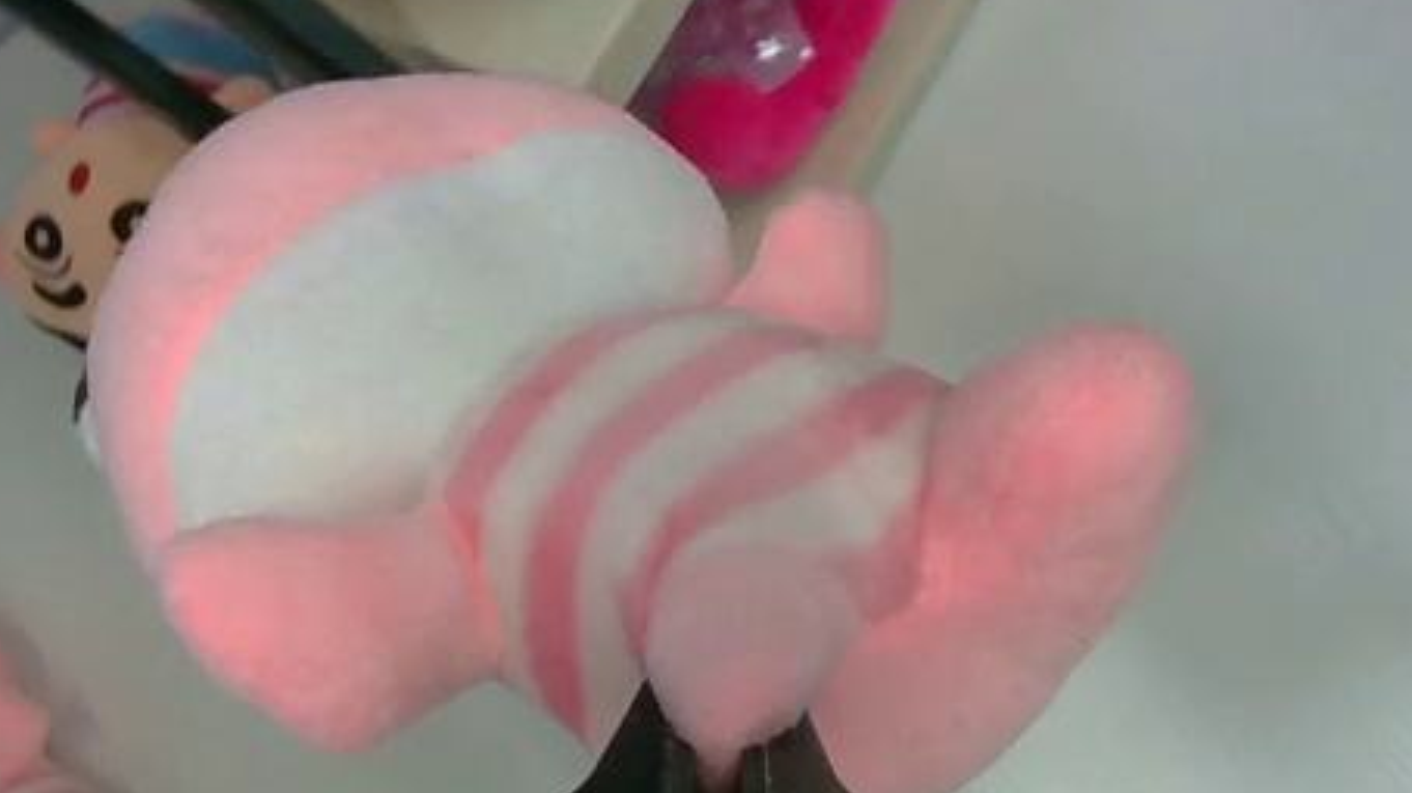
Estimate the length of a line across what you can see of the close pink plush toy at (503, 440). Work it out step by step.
Physical size ≈ 15.1 cm
Opposite edges: (112, 289), (1075, 661)
Size in the image = √((1075 − 112)² + (661 − 289)²) = 1032 px
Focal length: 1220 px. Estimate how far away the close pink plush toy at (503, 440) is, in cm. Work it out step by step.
Distance = focal length × physical size ÷ size in the image = 1220 × 15.1 ÷ 1032 = 17.9 cm
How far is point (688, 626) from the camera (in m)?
0.130
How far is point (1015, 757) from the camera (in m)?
0.463
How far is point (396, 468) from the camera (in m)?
0.169
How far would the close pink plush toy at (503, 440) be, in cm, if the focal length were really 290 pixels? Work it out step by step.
Distance = focal length × physical size ÷ size in the image = 290 × 15.1 ÷ 1032 = 4.2 cm
